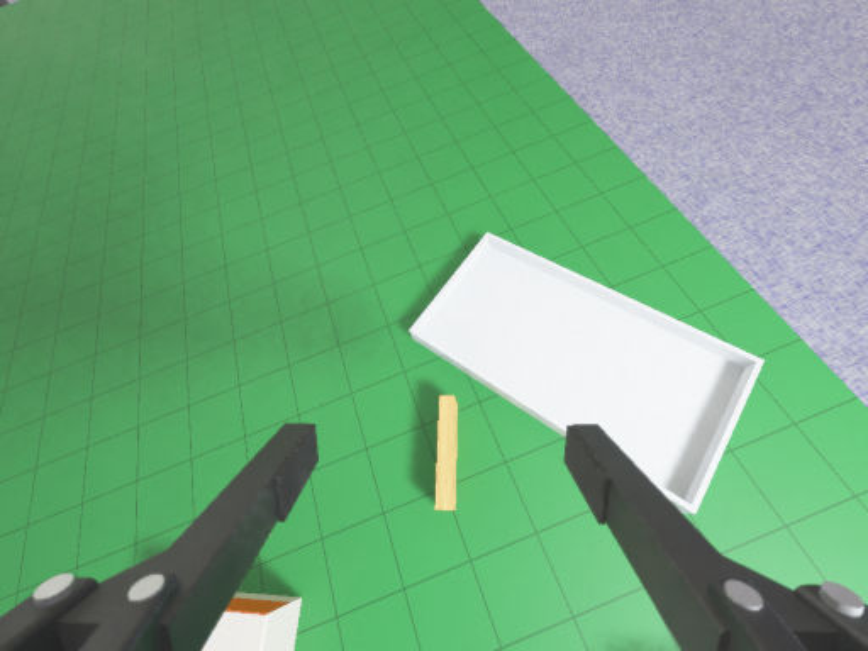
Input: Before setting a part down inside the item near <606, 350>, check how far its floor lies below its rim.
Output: 1.2 centimetres.
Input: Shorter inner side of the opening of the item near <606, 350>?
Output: 9.5 centimetres.
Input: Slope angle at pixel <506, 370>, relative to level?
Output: 0 deg.
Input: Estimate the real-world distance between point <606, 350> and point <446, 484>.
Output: 13.6 centimetres.
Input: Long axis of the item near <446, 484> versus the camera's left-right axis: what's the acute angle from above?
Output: 87 deg.
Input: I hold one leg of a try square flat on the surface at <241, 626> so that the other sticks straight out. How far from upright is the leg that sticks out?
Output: 0 deg.
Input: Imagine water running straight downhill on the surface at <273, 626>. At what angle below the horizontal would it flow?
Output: 89 deg.
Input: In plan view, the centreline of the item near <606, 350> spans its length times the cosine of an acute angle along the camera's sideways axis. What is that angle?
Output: 37 deg.
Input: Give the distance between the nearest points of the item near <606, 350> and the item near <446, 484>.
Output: 2.1 centimetres.
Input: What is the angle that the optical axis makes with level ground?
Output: 63 deg.
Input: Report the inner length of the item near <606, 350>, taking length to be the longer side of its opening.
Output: 18.8 centimetres.
